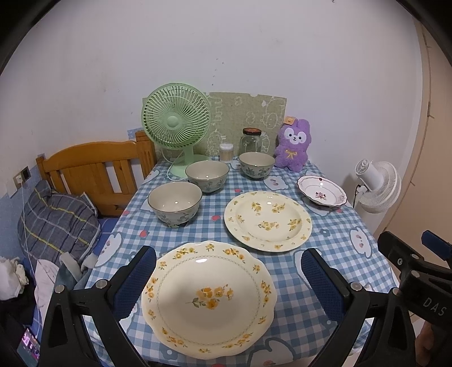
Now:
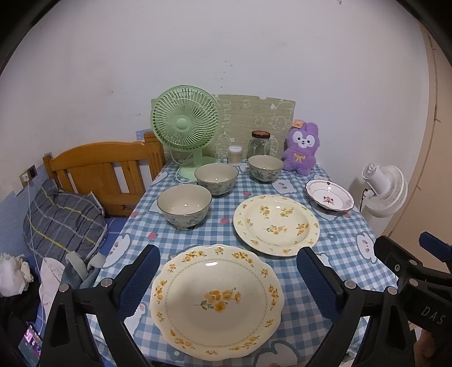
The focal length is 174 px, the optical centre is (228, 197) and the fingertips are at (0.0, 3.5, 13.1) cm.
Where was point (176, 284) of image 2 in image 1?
[168, 282]
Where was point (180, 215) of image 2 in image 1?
[171, 212]
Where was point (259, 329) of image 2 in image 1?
[252, 325]
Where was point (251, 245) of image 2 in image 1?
[242, 241]
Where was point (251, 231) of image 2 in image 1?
[243, 227]
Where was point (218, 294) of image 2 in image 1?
[210, 291]
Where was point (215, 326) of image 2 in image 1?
[207, 323]
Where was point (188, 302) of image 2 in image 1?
[180, 300]
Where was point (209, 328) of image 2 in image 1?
[201, 326]
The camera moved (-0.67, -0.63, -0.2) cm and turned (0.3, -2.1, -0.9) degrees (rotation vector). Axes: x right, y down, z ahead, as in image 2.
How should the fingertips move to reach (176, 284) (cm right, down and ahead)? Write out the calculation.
Match in image 1: (168, 282)
Lens distortion: too large to triangulate
Estimated depth: about 27.1 cm
Right of the camera: about -9.1 cm
Down from the camera: about 15.6 cm
From the fingertips = (right, down, depth) - fingertips = (-9.1, 15.6, 27.1) - (0.0, 3.5, 13.1) = (-9.1, 12.1, 14.0) cm
Between the fingers? no
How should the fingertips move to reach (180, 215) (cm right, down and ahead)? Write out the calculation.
Match in image 1: (171, 212)
Lens distortion: small
With the camera's turn undone = (171, 212) rotated by (-0.3, 2.1, 0.9) degrees = (178, 212)
Parallax in y = 212 - 215 = -3 px, too small to triangulate
Estimated depth: about 33.9 cm
Right of the camera: about -9.5 cm
Down from the camera: about 3.8 cm
From the fingertips = (right, down, depth) - fingertips = (-9.5, 3.8, 33.9) - (0.0, 3.5, 13.1) = (-9.5, 0.3, 20.8) cm
Between the fingers? no
